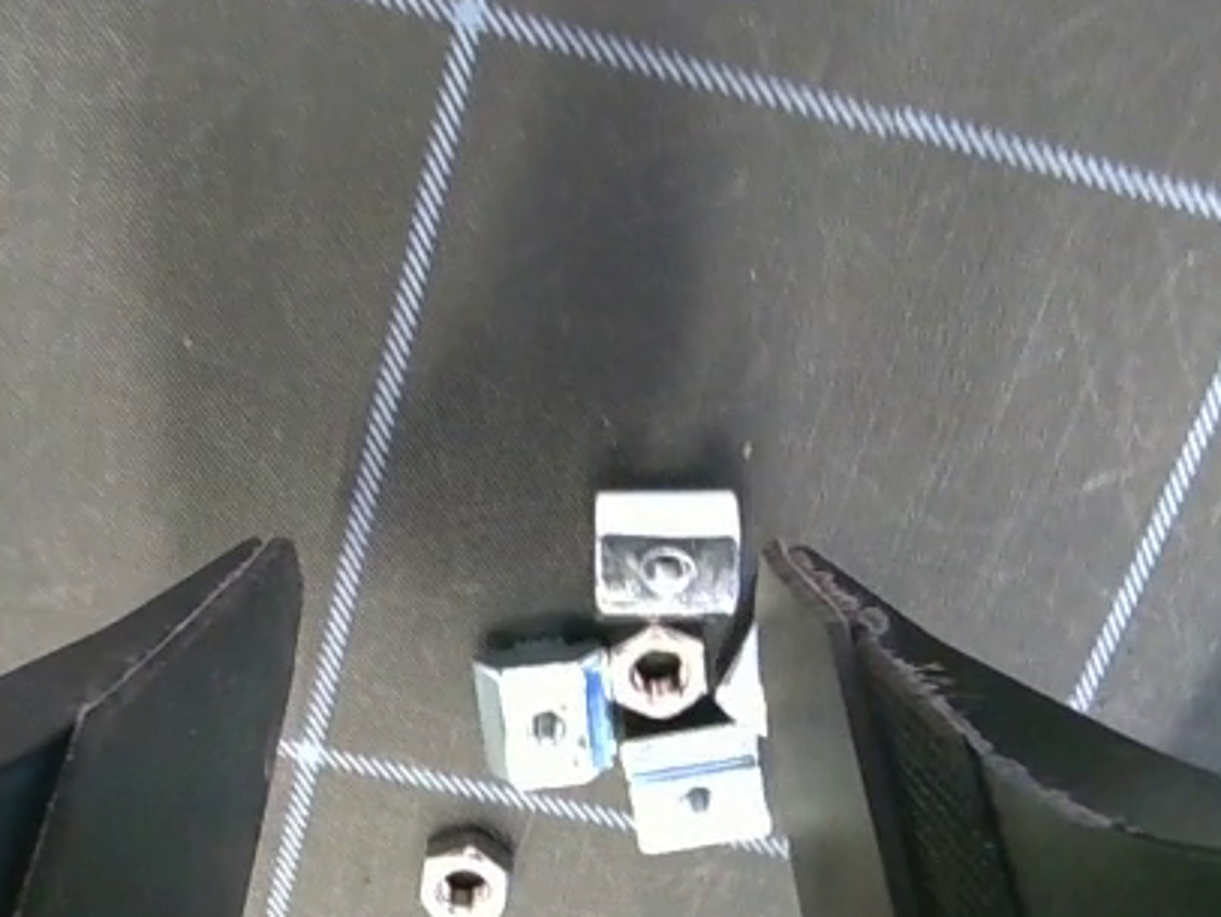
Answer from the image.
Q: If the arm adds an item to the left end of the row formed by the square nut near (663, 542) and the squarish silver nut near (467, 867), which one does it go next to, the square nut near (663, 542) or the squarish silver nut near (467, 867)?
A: the squarish silver nut
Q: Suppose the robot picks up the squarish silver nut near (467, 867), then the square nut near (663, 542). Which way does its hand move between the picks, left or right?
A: right
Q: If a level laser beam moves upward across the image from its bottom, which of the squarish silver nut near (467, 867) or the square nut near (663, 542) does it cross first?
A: the squarish silver nut
